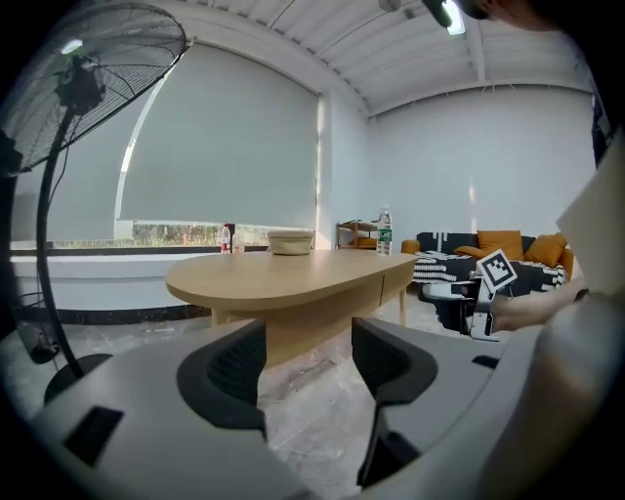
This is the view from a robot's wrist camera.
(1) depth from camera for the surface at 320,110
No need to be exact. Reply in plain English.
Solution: 1.7 metres from the camera.
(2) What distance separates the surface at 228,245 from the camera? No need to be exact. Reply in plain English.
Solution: The depth is 1.1 metres.
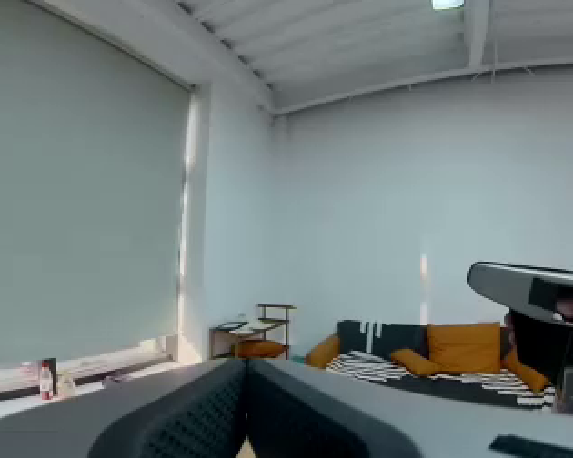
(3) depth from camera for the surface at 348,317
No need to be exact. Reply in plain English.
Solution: 2.6 metres from the camera.
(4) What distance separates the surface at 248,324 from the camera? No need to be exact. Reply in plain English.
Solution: The depth is 2.0 metres.
